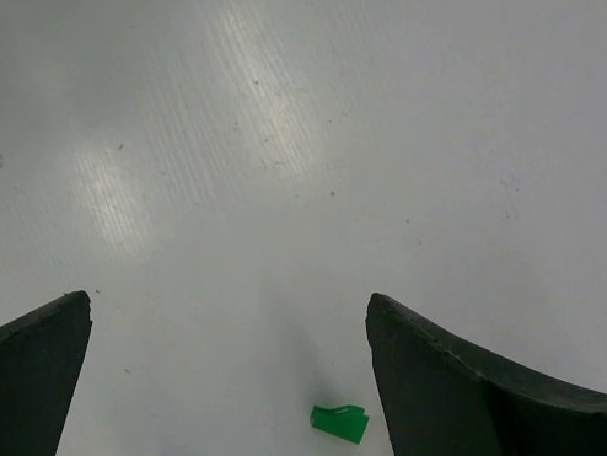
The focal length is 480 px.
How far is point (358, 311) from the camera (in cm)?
31.4
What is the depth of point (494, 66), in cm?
30.8
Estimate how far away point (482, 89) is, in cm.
30.9
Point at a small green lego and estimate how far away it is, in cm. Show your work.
Pixel: (340, 422)
Opposite edges: (312, 408), (365, 428)
Size in the image = sqrt((365 - 312)^2 + (428 - 408)^2) = 57 px
True size ≈ 3.4 cm
Distance from the camera = focal length * true size / size in the image = 480 * 3.4 / 57 = 28.6 cm
